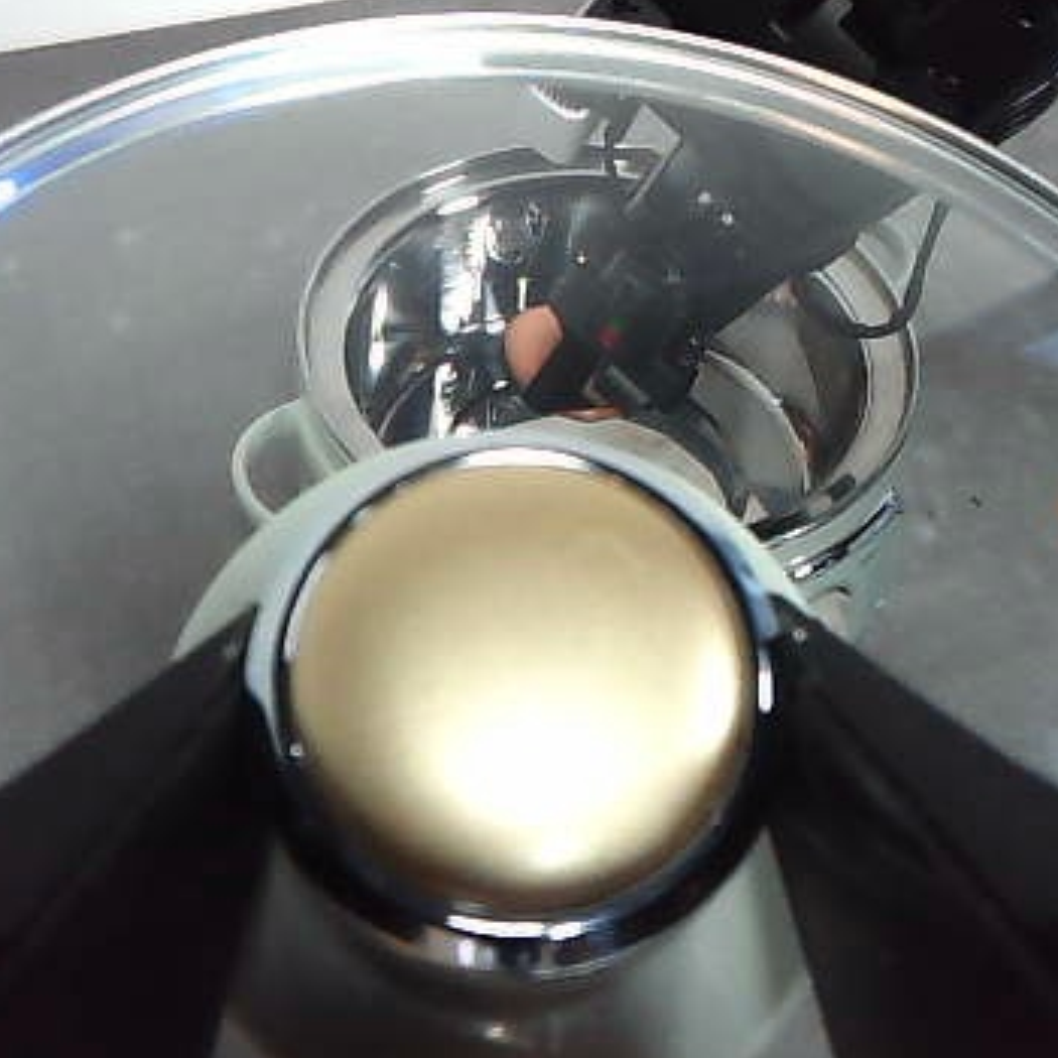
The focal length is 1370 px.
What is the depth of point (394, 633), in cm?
10.4
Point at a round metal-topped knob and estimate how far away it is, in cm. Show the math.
Pixel: (515, 645)
Edge pixels: (285, 686), (754, 686)
Size in the image = 754 - 285 = 469 px
Physical size ≈ 3.6 cm
Depth = focal length · physical size / size in the image = 1370 · 3.6 / 469 = 10.5 cm
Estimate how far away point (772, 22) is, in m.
0.364
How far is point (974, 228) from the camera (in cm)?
22.6
